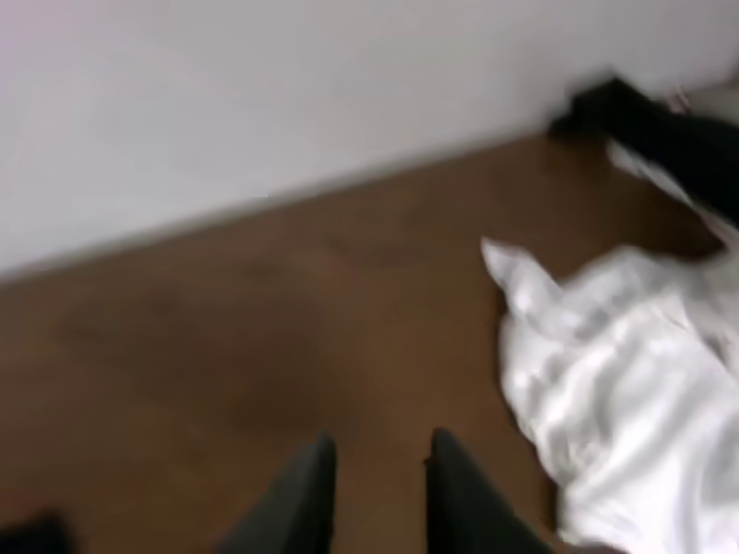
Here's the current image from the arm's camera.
So how far is the point at 297,116 from the white wall at 259,93? Answer: 5.3 centimetres
Can you tell how far the white wall at 259,93 is from the camera? Answer: The camera is 50.8 centimetres from the white wall at 259,93.
How far away does the white shirt at 659,402 sit from the point where this was shot? Answer: Its depth is about 46.0 centimetres.
what depth is the point at 514,176 at Answer: About 70.3 centimetres from the camera.
Determine whether the point at 248,477 is located at a distance greater than 31 centimetres from the camera. Yes or no? Answer: yes
In this picture, how far from the camera is the point at 46,440? Answer: It's about 44.2 centimetres away.
what is distance of the point at 297,116 to the camera Answer: Roughly 54.8 centimetres from the viewpoint.
